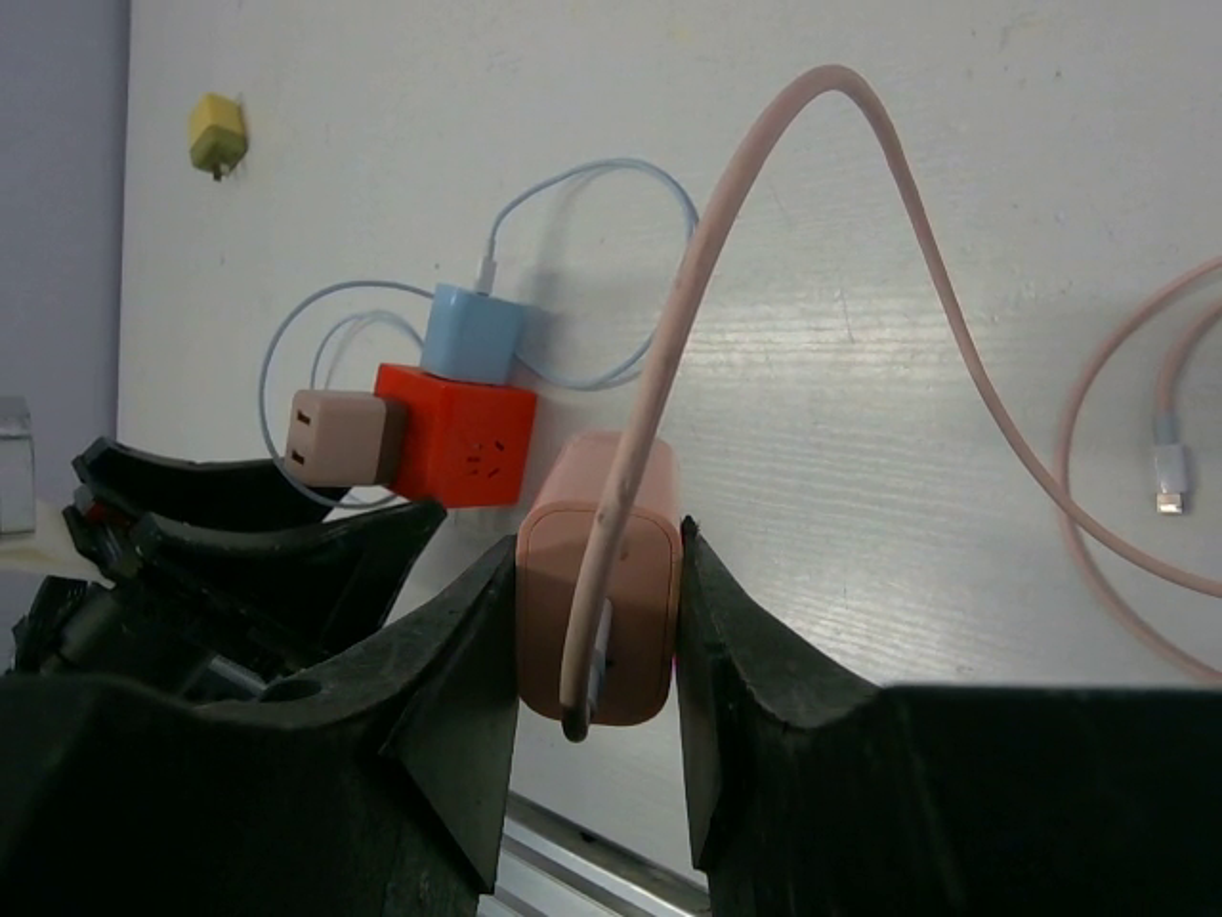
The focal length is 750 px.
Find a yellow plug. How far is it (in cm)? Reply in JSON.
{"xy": [218, 128], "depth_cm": 55.7}
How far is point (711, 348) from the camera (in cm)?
31.8
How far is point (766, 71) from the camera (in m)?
0.30
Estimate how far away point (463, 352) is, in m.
0.36
